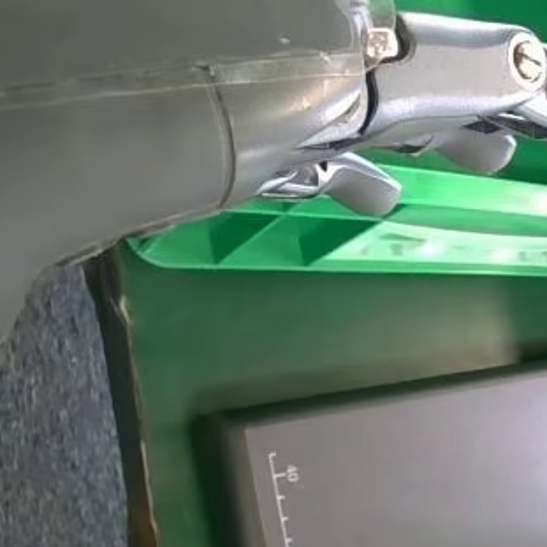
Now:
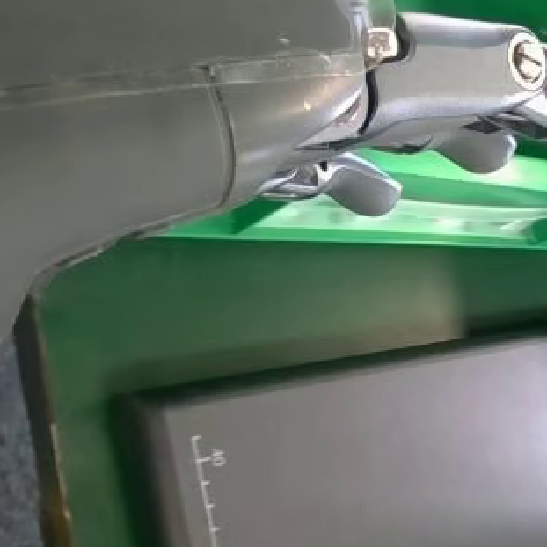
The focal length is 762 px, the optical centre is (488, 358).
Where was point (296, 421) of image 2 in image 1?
[362, 440]
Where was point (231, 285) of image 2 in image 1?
[301, 314]
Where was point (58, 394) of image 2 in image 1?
[148, 415]
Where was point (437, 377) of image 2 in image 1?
[493, 400]
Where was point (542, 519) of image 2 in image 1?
out of view
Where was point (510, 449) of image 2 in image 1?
out of view
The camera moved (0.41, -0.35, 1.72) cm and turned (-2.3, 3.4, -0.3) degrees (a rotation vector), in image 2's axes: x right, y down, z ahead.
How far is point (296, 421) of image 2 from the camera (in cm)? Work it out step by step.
Same point in image 1: (362, 440)
Lens distortion: small
With the camera's turn undone = (362, 440) rotated by (2.3, -3.4, 0.3) degrees = (315, 409)
Parallax in x = 315 - 296 = 19 px
Pixels from centre = 315 - 488 = -173 px
Depth = (focal length * move right - pixels from centre * move ahead) / parallax = (762 * 0.41 - (-173) * 1.72) / 19 = (312.42 - (-297.56)) / 19 = 609.98 / 19 = 32.1 cm
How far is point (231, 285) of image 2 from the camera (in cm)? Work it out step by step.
Same point in image 1: (301, 314)
Lens distortion: small
With the camera's turn undone = (301, 314) rotated by (2.3, -3.4, 0.3) degrees = (252, 281)
Parallax in x = 252 - 231 = 21 px
Pixels from centre = 252 - 488 = -236 px
Depth = (focal length * move right - pixels from centre * move ahead) / parallax = (762 * 0.41 - (-236) * 1.72) / 21 = (312.42 - (-405.92)) / 21 = 718.34 / 21 = 34.2 cm
